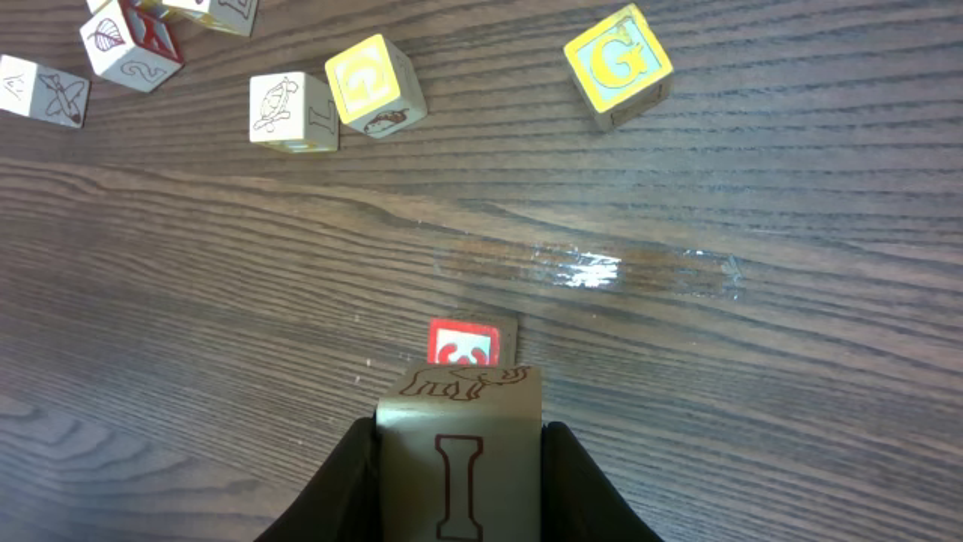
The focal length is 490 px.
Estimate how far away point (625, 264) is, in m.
0.205
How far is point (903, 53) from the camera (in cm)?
17.4
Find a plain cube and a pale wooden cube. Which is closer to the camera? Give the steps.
Plain cube: pixel (45, 92), depth: about 27.7 cm
Pale wooden cube: pixel (379, 98), depth: about 20.5 cm
Compare the depths: 20.5 < 27.7
Closer to the camera: pale wooden cube
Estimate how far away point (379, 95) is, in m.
0.205
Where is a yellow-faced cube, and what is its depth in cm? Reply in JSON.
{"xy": [620, 65], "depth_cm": 17.5}
